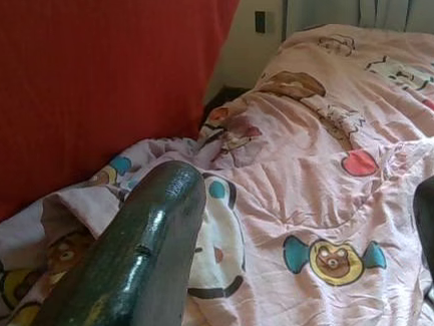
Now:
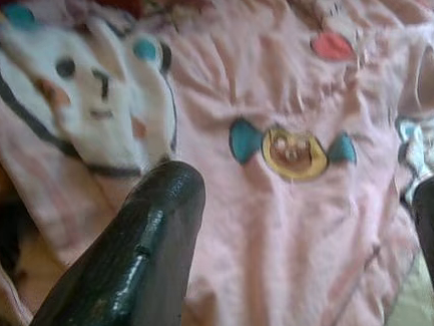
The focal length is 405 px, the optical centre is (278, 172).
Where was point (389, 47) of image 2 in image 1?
[407, 160]
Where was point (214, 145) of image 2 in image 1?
[272, 260]
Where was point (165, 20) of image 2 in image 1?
[223, 148]
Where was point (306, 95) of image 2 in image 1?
[341, 210]
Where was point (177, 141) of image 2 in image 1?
[246, 261]
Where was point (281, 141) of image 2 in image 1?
[324, 252]
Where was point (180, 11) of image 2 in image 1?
[234, 139]
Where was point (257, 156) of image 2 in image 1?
[306, 267]
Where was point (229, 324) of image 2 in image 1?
out of view
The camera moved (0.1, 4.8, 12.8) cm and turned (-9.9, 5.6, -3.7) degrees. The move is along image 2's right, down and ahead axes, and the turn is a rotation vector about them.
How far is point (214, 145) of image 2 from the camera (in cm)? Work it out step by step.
Same point in image 1: (272, 260)
Lens distortion: small
Corrected for the turn = (272, 260) rotated by (9.9, -5.6, 3.7) degrees = (229, 187)
Shift in y = 187 - 145 = 42 px
Pixels from centre = 187 - 172 = 15 px
Depth = (focal length * move down - pixels from centre * move ahead) / shift = (405 * 4.8 - 15 * 12.8) / 42 = (1944 - 192) / 42 = 1752 / 42 = 41.7 cm
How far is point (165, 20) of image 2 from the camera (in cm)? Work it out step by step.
Same point in image 1: (223, 148)
Lens distortion: small
Corrected for the turn = (223, 148) rotated by (9.9, -5.6, 3.7) degrees = (184, 70)
Shift in y = 70 - 20 = 50 px
Pixels from centre = 70 - 172 = -102 px
Depth = (focal length * move down - pixels from centre * move ahead) / shift = (405 * 4.8 - (-102) * 12.8) / 50 = (1944 - (-1305.6)) / 50 = 3249.6 / 50 = 65.0 cm
